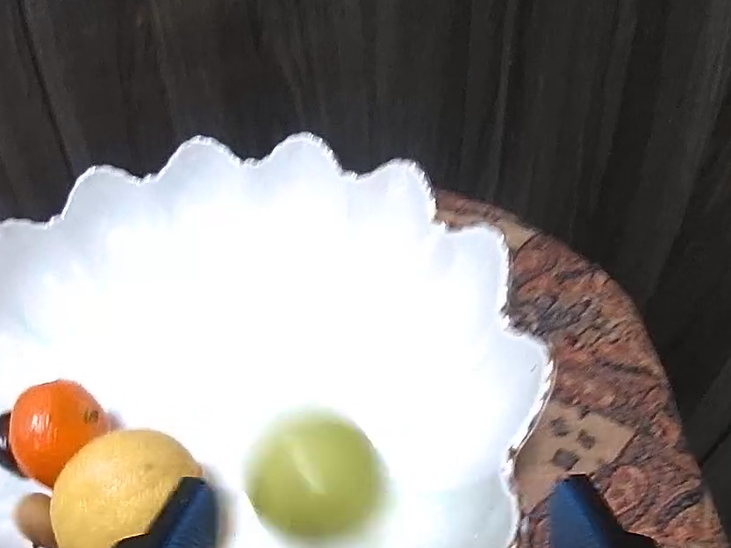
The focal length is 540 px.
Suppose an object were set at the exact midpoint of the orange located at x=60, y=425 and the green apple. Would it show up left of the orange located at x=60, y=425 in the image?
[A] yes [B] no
[B] no
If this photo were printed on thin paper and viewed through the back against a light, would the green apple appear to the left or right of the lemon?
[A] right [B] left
[B] left
